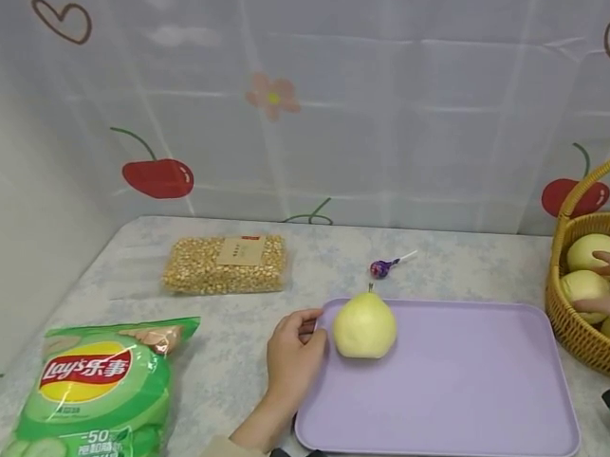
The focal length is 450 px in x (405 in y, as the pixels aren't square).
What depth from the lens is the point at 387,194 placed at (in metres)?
0.695

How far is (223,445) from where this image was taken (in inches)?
17.25

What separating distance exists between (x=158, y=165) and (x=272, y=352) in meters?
0.372

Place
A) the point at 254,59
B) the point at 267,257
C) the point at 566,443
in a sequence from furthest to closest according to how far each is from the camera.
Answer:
the point at 267,257, the point at 254,59, the point at 566,443

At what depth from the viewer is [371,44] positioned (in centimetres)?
52.6

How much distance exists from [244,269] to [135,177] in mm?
251

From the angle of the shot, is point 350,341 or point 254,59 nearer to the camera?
point 350,341

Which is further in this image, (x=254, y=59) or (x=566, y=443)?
(x=254, y=59)

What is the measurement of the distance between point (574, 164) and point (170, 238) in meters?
0.612

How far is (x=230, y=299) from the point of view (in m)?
0.649

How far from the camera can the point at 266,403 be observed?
0.467 meters

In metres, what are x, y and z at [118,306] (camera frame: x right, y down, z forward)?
(-0.239, 0.116, 0.658)

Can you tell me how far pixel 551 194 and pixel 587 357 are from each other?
270mm

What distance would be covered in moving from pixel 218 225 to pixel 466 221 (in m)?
0.401

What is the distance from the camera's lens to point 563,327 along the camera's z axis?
0.492 metres

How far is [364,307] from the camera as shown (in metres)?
0.518

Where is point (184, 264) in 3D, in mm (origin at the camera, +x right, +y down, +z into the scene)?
(-156, 55, 652)

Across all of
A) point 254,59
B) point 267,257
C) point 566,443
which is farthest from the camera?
point 267,257

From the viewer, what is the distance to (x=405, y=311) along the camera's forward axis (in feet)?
1.946

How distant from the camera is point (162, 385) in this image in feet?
1.653

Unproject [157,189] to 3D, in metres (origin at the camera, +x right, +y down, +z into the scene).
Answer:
(-0.218, -0.065, 0.763)

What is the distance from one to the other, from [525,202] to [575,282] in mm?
180
